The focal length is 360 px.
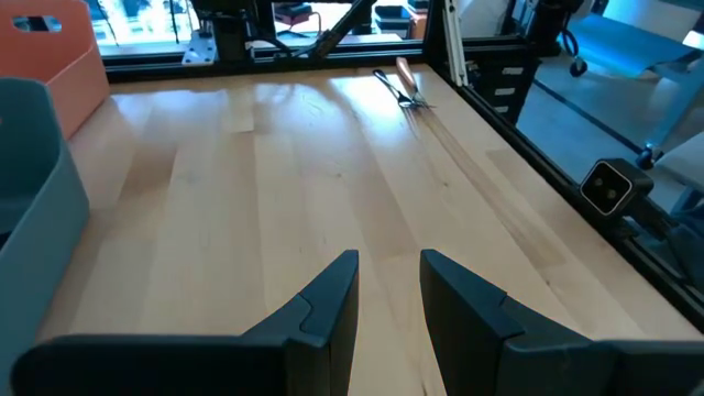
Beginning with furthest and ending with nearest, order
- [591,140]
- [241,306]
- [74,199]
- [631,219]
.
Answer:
1. [591,140]
2. [631,219]
3. [74,199]
4. [241,306]

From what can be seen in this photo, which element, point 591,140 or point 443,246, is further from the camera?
point 591,140

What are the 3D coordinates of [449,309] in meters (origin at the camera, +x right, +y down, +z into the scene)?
(0.021, 0.025, 0.081)

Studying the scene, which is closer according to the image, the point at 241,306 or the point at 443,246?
the point at 241,306

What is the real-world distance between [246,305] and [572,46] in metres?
0.791

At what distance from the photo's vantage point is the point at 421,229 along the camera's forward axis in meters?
0.348

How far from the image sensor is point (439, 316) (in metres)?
0.087

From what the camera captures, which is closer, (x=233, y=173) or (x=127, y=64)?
(x=233, y=173)

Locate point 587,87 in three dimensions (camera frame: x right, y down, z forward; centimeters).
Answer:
(171.2, -84.0, 259.4)

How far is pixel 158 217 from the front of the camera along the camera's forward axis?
34.6 cm

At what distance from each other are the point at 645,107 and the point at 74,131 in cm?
306.5

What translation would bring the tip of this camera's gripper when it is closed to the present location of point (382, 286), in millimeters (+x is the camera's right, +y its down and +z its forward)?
(13, 52, 188)

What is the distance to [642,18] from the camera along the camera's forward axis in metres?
2.172

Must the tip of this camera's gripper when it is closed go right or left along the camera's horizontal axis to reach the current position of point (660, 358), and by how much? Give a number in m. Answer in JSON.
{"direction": "right", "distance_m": 0.020}

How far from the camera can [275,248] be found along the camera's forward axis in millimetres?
323

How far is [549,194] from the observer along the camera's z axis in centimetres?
39.6

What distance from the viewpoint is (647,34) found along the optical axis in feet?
6.636

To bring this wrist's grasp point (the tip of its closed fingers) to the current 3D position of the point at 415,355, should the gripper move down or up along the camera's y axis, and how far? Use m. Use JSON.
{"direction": "down", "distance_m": 0.091}

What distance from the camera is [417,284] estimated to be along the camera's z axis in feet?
0.986

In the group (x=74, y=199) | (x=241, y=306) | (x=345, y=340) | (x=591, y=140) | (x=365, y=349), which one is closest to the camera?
(x=345, y=340)

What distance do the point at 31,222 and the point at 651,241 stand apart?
1.694ft

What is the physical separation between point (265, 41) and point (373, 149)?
0.320 metres

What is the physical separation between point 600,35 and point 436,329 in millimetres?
2752

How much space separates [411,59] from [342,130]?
0.283 meters

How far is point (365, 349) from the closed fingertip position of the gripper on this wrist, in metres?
0.171

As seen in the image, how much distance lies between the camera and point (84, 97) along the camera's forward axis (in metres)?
0.459

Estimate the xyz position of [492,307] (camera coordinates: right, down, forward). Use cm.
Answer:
(2.7, 2.0, 6.9)
